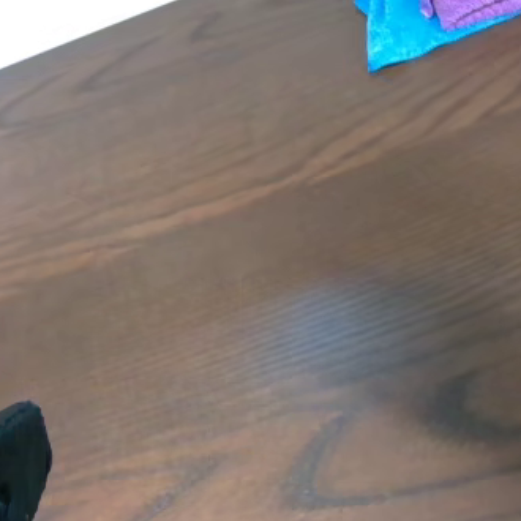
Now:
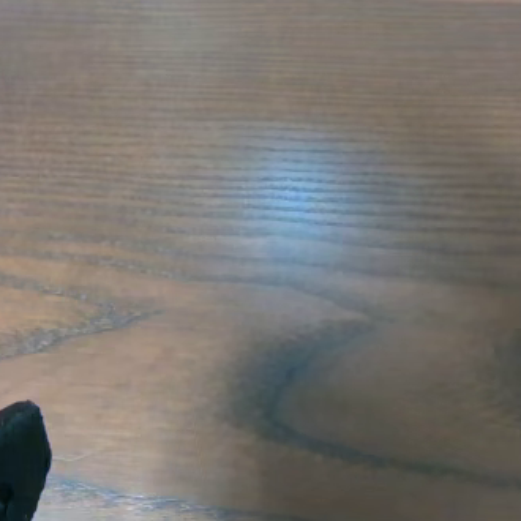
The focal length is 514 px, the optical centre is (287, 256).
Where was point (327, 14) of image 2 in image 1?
[256, 219]
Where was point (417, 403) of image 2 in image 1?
[391, 454]
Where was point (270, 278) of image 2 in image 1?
[281, 410]
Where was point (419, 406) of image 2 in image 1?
[393, 456]
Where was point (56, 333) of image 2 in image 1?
[168, 495]
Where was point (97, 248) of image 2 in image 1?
[172, 432]
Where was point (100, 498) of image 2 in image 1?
out of view
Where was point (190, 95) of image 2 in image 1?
[191, 309]
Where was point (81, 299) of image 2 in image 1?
[175, 468]
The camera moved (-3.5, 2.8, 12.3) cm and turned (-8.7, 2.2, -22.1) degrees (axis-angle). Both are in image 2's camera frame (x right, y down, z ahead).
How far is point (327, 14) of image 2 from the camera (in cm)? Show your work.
In image 1: (256, 219)
Lens distortion: small
Without the rotation = (256, 219) rotated by (8.7, -2.2, 22.1) degrees = (267, 128)
Parallax in y = 128 - 14 = 114 px
Pixels from centre = 128 - 256 = -128 px
Depth = (focal length × move down - pixels from centre × move ahead) / parallax = (514 × 2.8 - (-128) × 12.3) / 114 = (1439.2 - (-1574.4)) / 114 = 3013.6 / 114 = 26.4 cm
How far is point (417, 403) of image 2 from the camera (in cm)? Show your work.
In image 1: (391, 454)
Lens distortion: small
Without the rotation = (391, 454) rotated by (8.7, -2.2, 22.1) degrees = (303, 389)
Parallax in x = 303 - 417 = -114 px
Pixels from centre = 303 - 287 = 16 px
Depth = (focal length × move right - pixels from centre × move ahead) / parallax = (514 × (-3.5) - 16 × 12.3) / (-114) = (-1799 - 196.8) / (-114) = -1995.8 / (-114) = 17.5 cm
